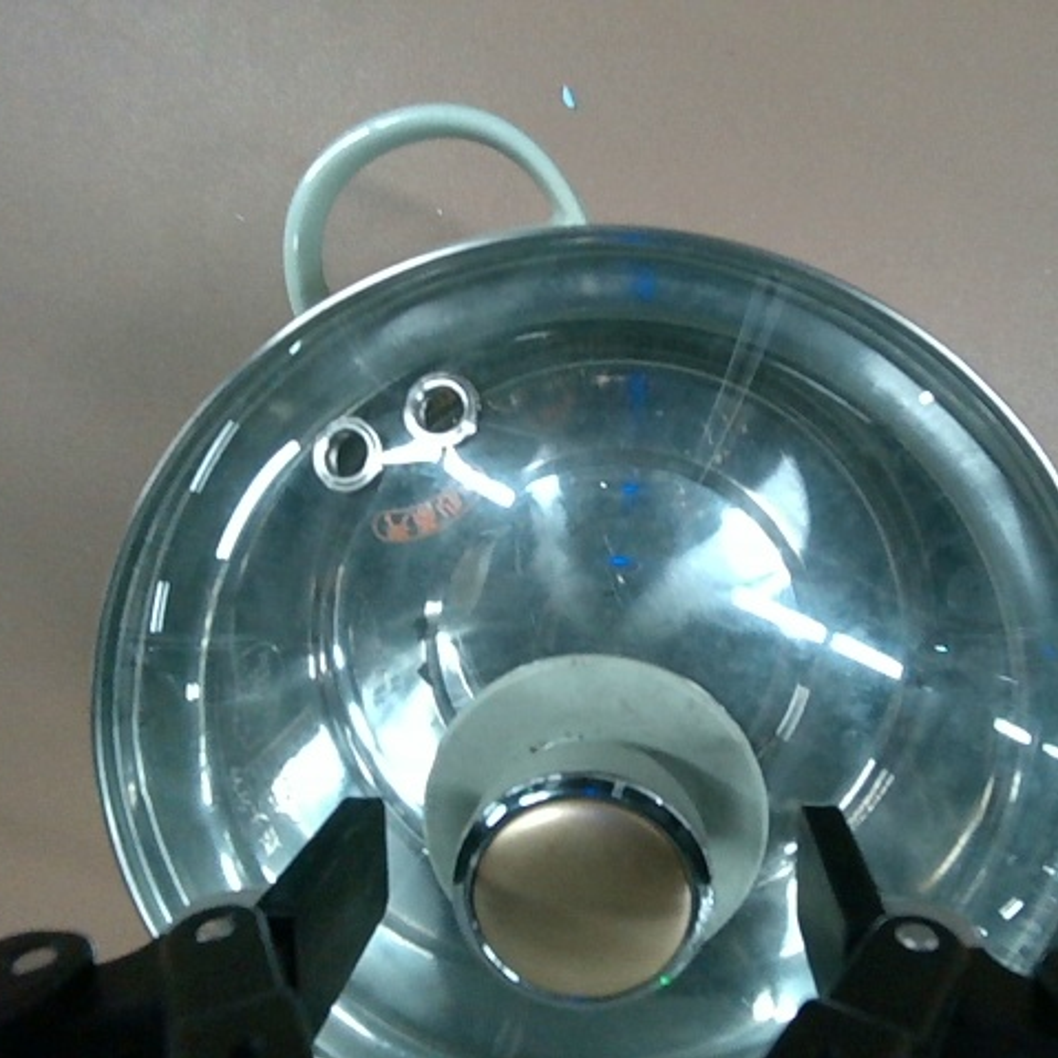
the copper knob width	1.5 in
depth order the copper knob vs the lid - farther	the lid
spatial distance the copper knob @ (588, 893) to the lid @ (639, 509)	4.7 in
